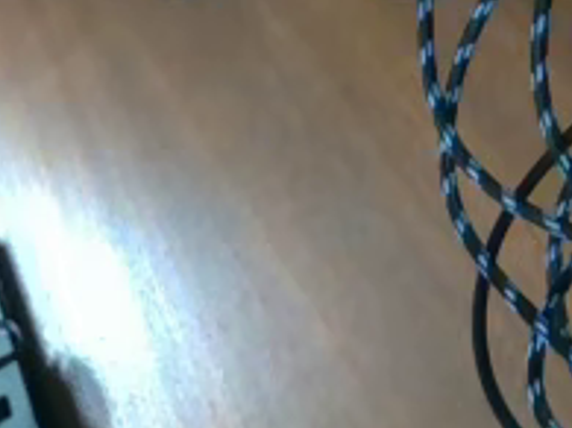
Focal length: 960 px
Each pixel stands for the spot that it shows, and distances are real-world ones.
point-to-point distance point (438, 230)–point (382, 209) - 1.3 in.
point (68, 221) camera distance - 22.8 in.
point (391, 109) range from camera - 20.3 in.
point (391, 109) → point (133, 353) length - 7.4 in.
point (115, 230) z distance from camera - 22.1 in.
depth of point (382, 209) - 19.2 in.
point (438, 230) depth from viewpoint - 18.5 in.
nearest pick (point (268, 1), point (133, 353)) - Point (133, 353).
